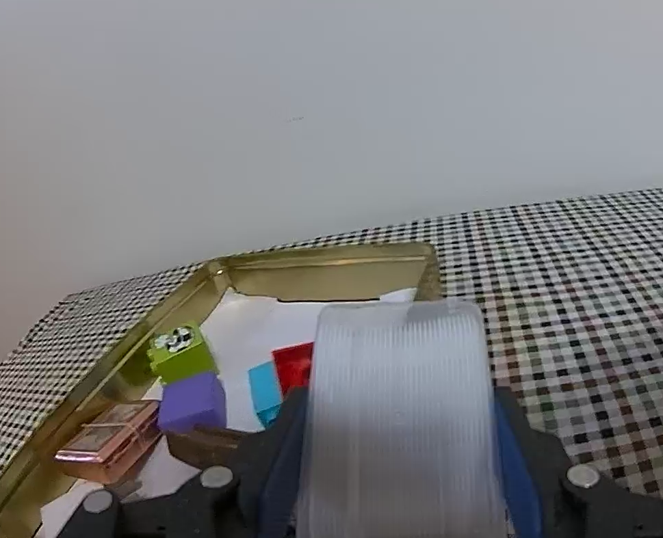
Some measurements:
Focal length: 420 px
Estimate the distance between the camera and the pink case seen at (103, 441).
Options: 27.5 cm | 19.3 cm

19.3 cm

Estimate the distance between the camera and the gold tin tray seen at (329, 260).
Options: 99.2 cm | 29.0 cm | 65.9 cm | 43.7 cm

29.0 cm

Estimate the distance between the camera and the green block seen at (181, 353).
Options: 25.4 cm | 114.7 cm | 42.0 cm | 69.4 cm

25.4 cm

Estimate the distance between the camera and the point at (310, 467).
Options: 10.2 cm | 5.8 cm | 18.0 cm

10.2 cm

